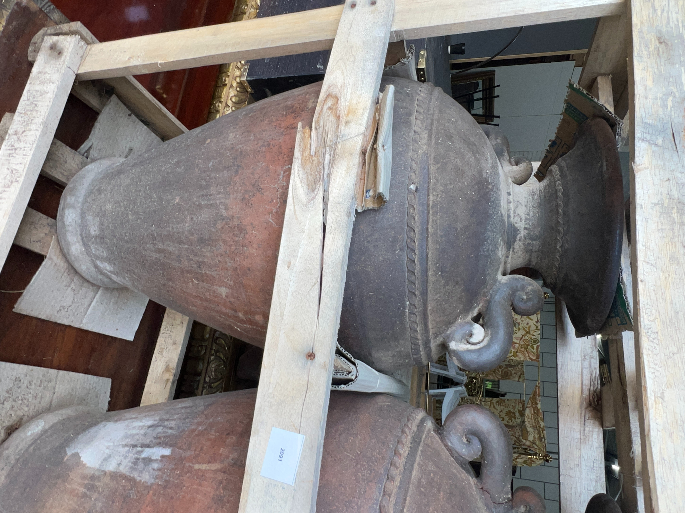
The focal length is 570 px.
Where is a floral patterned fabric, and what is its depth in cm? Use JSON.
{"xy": [517, 409], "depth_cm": 191.8}
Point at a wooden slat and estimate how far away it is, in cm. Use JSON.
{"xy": [120, 88], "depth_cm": 110.7}
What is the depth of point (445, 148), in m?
0.784
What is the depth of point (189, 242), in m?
0.824
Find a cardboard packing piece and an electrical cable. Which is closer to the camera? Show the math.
Cardboard packing piece: at (573, 122), depth ≈ 95.8 cm
Electrical cable: at (492, 57), depth ≈ 192.3 cm
Comparison: 95.8 < 192.3
Closer to the camera: cardboard packing piece
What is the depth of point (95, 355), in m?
1.141
